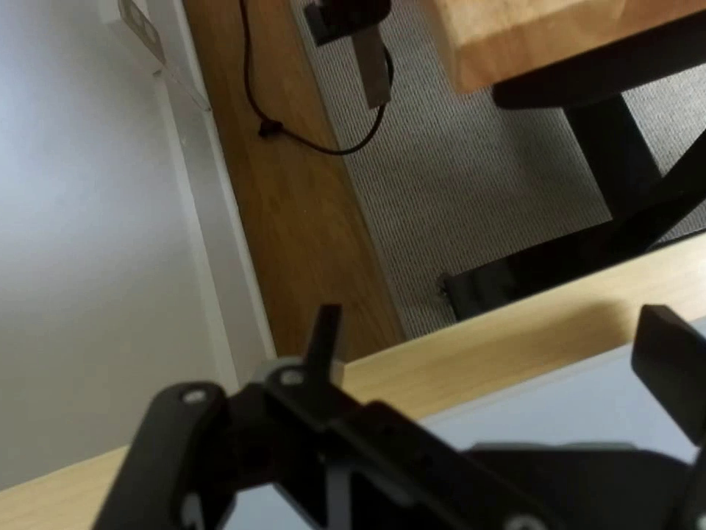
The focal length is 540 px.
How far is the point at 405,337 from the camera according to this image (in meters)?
0.908

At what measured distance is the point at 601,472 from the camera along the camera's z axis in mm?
87

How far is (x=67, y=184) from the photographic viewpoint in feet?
1.922

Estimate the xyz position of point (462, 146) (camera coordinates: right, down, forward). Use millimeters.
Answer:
(197, -213, 963)

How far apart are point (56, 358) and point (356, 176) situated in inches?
24.93

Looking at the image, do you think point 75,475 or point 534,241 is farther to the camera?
point 534,241

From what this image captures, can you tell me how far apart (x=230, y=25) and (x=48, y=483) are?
3.825ft

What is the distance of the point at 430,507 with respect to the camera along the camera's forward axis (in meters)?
0.073

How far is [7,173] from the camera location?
0.508 m

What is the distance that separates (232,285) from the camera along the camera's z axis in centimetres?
90.3

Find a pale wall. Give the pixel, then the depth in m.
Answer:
[56,257], 0.525 m

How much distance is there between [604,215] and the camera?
0.885 meters

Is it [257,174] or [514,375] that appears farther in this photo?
[257,174]

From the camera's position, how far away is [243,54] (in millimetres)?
1139

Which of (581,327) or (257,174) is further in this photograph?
(257,174)

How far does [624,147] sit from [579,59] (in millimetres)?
661

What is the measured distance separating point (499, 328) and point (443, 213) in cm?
79.7

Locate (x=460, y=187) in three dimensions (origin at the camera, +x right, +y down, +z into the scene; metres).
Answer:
(0.190, -0.137, 0.945)
